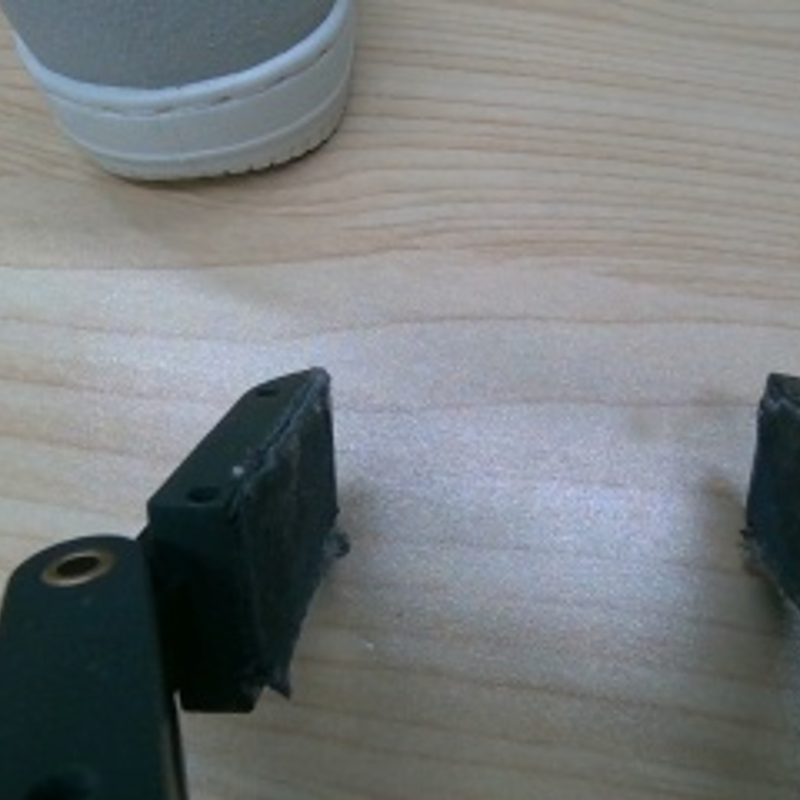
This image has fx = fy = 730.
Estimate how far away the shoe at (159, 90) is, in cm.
12.4
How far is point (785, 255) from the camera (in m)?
0.133
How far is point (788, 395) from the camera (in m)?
0.086
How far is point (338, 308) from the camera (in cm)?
12.5
